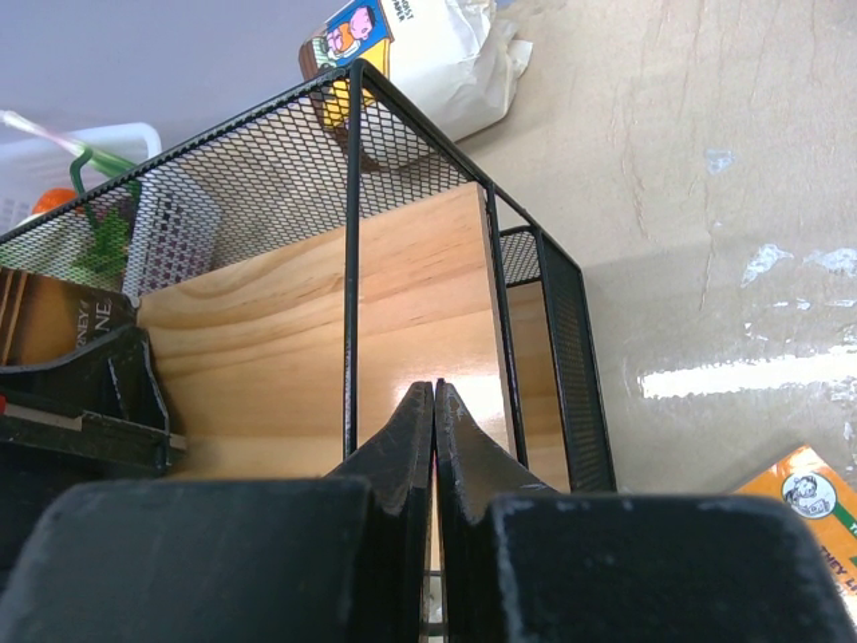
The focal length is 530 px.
After spinning the image a full circle, would the wooden board @ (245,334) lie left or right of centre? -> left
Which gripper side, left or right, should face the orange book @ (801,478) for a sideways push, as the camera sees it? -> right
